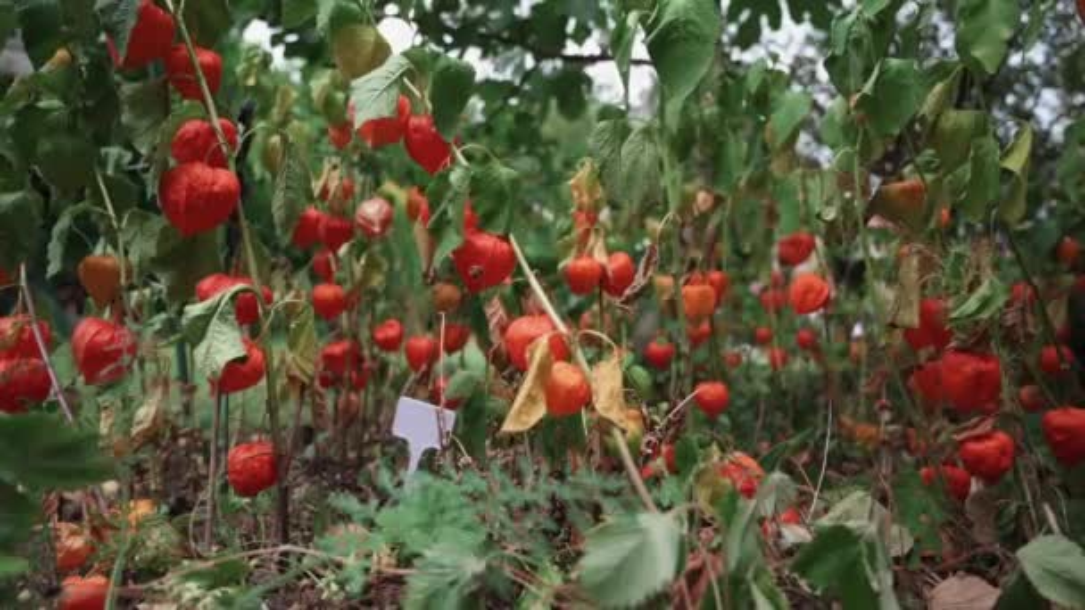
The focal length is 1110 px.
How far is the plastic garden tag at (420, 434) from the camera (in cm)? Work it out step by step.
Edges: (410, 397), (410, 473)
Real size: about 7.5 cm
Size in pixels = 473 - 397 = 76 px
Depth = focal length * real size / size in pixels = 1110 * 7.5 / 76 = 109.5 cm
